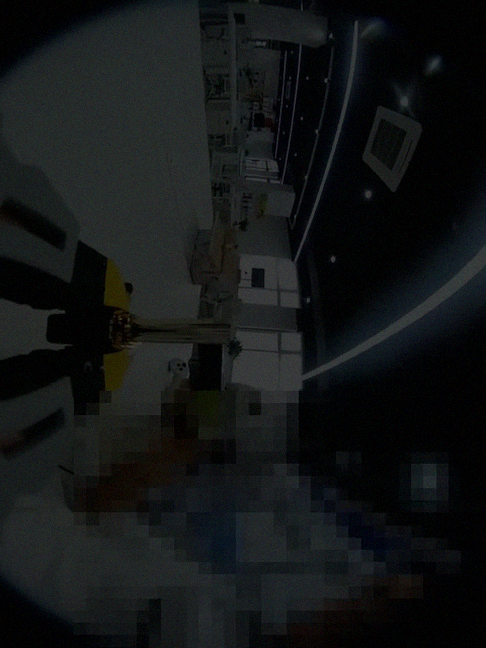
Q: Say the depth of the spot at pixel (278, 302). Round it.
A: The range from the camera to the spot at pixel (278, 302) is 5.6 m.
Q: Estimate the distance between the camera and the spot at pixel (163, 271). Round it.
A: The camera is separated from the spot at pixel (163, 271) by 0.6 m.
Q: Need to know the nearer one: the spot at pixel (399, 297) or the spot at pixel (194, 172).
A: Of the spot at pixel (399, 297) and the spot at pixel (194, 172), the lower depth value goes to the spot at pixel (194, 172).
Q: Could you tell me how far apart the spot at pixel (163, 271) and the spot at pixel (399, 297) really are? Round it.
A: The spot at pixel (399, 297) lies at a distance from the spot at pixel (163, 271) of about 2.8 m.
